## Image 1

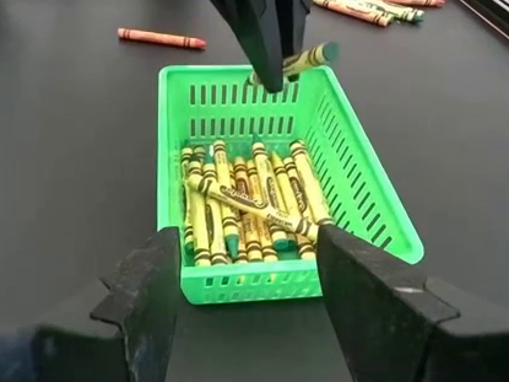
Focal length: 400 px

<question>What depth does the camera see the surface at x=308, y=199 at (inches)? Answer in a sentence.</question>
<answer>It's about 9.8 in away.</answer>
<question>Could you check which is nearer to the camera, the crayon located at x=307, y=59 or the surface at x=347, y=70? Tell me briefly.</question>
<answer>The crayon located at x=307, y=59, by the look of it.</answer>
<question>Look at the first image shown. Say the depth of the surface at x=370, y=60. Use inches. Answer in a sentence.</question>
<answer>Its depth is about 15.6 in.</answer>
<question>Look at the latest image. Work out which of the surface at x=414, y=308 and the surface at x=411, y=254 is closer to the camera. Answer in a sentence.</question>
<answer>The nearer one is the surface at x=414, y=308.</answer>
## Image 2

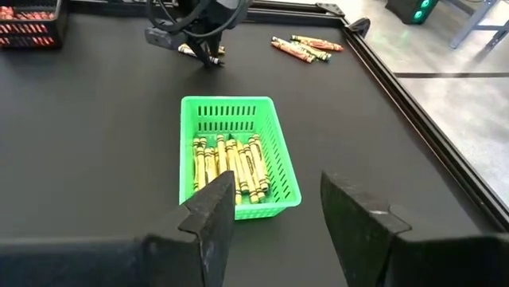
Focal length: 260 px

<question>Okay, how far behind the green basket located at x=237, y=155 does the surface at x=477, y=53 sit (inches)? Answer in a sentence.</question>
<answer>It's 89.3 in farther away.</answer>
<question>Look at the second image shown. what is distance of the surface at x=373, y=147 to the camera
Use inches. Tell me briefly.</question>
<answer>Roughly 15.3 in from the viewpoint.</answer>
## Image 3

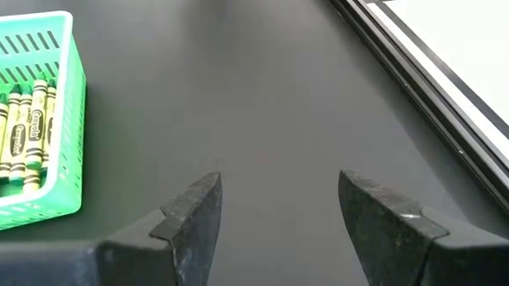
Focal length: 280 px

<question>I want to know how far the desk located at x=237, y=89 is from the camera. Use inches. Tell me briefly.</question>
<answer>Roughly 10.1 in from the viewpoint.</answer>
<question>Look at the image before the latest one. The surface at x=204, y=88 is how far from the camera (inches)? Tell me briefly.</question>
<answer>About 16.4 in.</answer>
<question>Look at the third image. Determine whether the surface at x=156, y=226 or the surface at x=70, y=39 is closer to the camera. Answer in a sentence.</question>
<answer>The surface at x=156, y=226 sits closer.</answer>
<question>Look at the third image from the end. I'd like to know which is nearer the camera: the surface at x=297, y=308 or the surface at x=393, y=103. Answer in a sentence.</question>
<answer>It looks like the surface at x=297, y=308 is nearer.</answer>
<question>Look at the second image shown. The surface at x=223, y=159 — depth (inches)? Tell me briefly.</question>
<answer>12.4 in or so.</answer>
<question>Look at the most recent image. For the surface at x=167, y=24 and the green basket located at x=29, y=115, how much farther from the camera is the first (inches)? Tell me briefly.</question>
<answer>Approximately 3.4 in.</answer>
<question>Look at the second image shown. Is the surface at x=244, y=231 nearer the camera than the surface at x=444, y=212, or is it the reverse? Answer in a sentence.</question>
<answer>It's the surface at x=244, y=231.</answer>
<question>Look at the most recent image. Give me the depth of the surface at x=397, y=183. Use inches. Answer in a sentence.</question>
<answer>The surface at x=397, y=183 sits about 8.4 in away.</answer>
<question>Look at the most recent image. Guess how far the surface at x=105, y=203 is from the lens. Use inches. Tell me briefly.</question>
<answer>About 7.6 in from the camera.</answer>
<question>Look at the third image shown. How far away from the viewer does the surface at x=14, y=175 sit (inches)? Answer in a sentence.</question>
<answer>I'd estimate 7.4 in.</answer>
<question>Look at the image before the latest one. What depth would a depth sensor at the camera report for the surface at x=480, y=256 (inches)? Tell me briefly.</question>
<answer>Around 1.5 in.</answer>
